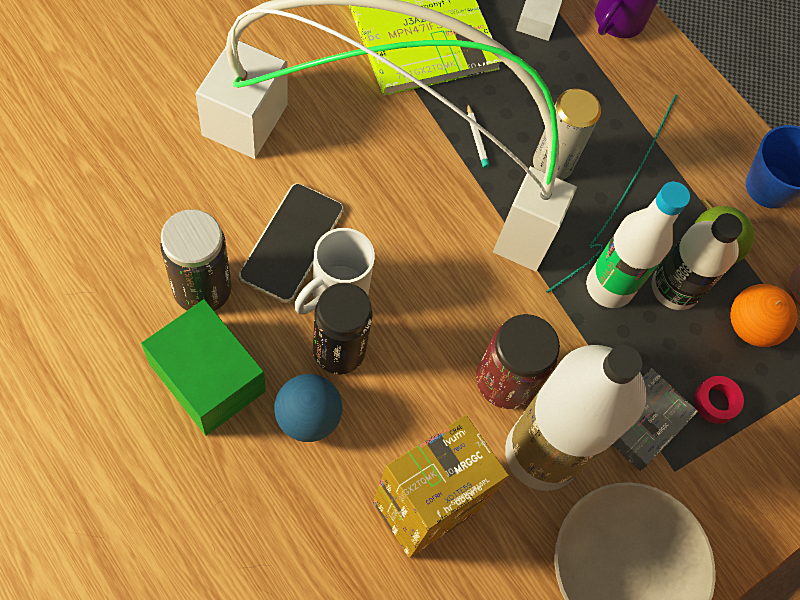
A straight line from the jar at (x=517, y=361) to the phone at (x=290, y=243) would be 32.4 centimeters long.
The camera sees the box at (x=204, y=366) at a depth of 108.9 centimeters.
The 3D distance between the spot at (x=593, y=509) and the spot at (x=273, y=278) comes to 44.8 centimeters.
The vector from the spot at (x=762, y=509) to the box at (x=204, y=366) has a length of 64.4 centimeters.
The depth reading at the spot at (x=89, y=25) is 132.5 centimeters.
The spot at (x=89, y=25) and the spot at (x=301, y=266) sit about 43.9 centimeters from each other.
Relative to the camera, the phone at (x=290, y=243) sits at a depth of 122.4 centimeters.
